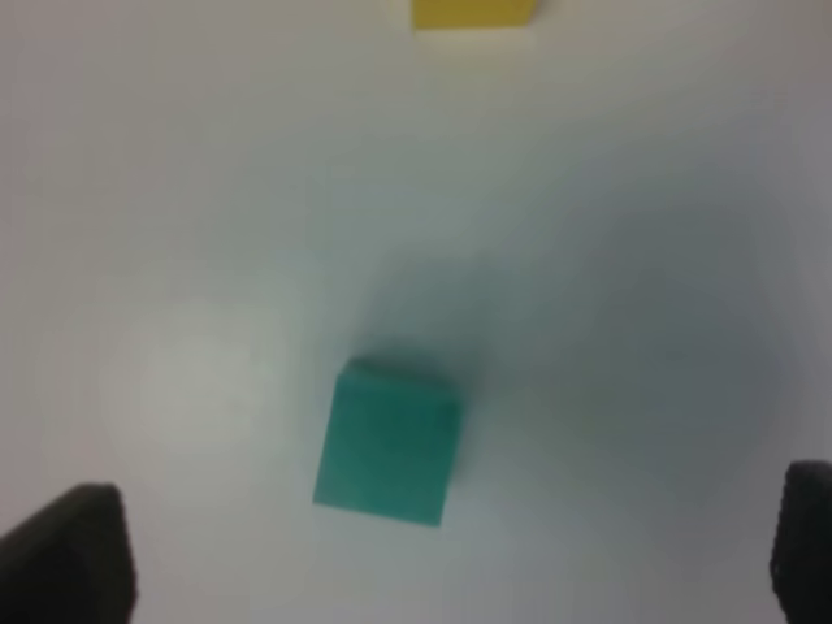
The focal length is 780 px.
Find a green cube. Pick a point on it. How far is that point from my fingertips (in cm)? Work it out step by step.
Where the fingertips would meet: at (443, 518), depth ~ 12.0 cm
Green cube: at (389, 443), depth ~ 23.7 cm
Ahead = object depth - fingertip depth = 23.7 - 12.0 = 11.7 cm
Right of the fingertips ~ -1.2 cm
Down from the fingertips ~ 0.8 cm
Total distance = sqrt(ahead**2 + right**2 + down**2) = sqrt(11.7**2 + (-1.2)**2 + 0.8**2) = 11.8 cm
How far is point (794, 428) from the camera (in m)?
0.273
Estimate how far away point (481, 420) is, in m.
0.273
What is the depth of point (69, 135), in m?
0.269
